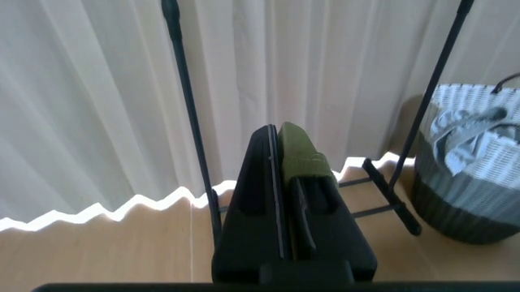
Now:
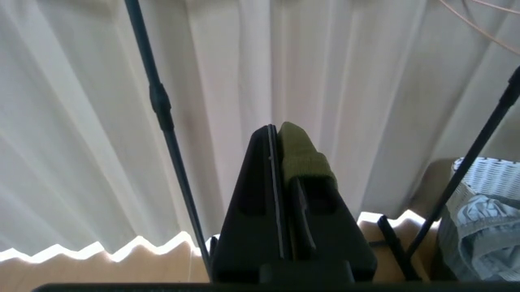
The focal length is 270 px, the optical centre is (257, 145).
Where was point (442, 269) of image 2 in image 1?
[421, 189]
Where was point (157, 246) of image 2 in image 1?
[157, 200]
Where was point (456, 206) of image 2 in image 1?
[428, 124]
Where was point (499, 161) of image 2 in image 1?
[461, 86]
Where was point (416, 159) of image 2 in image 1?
[392, 94]
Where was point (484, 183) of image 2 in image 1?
[451, 108]
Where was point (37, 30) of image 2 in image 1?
out of view
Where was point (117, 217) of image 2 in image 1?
[116, 173]
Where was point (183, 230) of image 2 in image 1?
[181, 186]
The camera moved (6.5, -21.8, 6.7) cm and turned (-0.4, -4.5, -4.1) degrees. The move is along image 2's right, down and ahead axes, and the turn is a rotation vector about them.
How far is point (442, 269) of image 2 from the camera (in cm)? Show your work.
In image 1: (421, 189)
Lens distortion: small
Corrected for the turn = (421, 189) rotated by (0.4, 4.5, 4.1) degrees = (448, 202)
Parallax in y = 202 - 269 = -67 px
Pixels from centre = 202 - 145 = 57 px
Depth = (focal length · move down - pixels from centre · move ahead) / parallax = (270 · (-21.8) - 57 · 6.7) / (-67) = (-5886 - 381.9) / (-67) = -6267.9 / (-67) = 93.6 cm
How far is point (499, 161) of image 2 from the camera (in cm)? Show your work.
In image 1: (461, 86)
Lens distortion: small
Corrected for the turn = (461, 86) rotated by (0.4, 4.5, 4.1) degrees = (501, 97)
Parallax in y = 97 - 161 = -64 px
Pixels from centre = 97 - 145 = -48 px
Depth = (focal length · move down - pixels from centre · move ahead) / parallax = (270 · (-21.8) - (-48) · 6.7) / (-64) = (-5886 - (-321.6)) / (-64) = -5564.4 / (-64) = 86.9 cm
